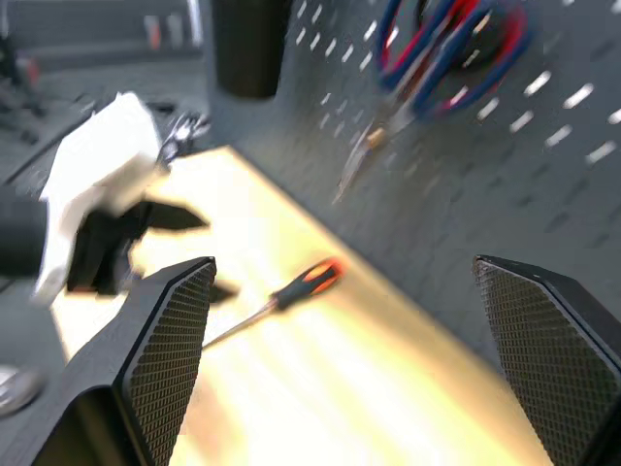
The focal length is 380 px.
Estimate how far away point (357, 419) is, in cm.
29.4
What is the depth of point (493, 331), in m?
0.095
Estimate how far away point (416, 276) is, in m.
0.361
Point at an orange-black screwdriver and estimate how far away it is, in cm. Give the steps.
Location: (322, 276)
Edge pixels: (219, 335), (340, 266)
Apparent size = √((340 - 219)² + (335 - 266)²) = 139 px
Real size ≈ 14.0 cm
Distance = focal length · real size / apparent size = 380 · 14.0 / 139 = 38.3 cm
